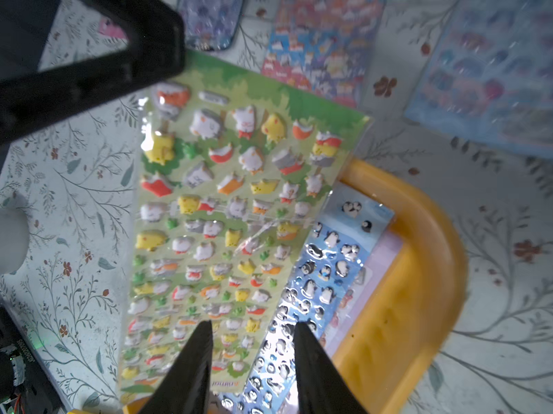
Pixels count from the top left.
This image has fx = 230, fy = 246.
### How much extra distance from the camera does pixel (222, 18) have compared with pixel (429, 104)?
0.057 m.

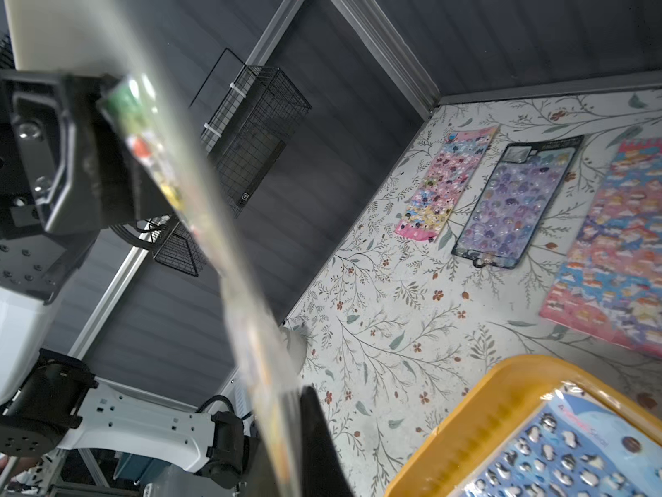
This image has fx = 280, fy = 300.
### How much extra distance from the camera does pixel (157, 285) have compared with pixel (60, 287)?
0.413 m.

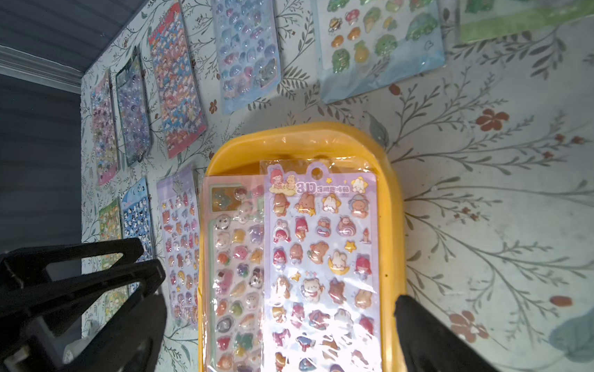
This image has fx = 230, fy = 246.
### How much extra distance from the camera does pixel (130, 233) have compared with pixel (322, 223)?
0.245 m.

